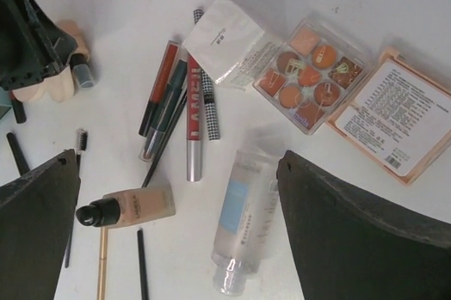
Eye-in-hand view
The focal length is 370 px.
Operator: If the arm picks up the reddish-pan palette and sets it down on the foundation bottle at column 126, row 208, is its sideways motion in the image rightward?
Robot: no
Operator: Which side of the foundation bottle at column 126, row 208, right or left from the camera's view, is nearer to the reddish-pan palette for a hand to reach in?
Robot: right
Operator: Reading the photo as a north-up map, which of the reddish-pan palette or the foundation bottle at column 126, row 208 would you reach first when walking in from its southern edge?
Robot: the foundation bottle
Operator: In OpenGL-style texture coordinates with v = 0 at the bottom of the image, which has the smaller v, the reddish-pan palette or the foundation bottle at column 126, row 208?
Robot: the foundation bottle
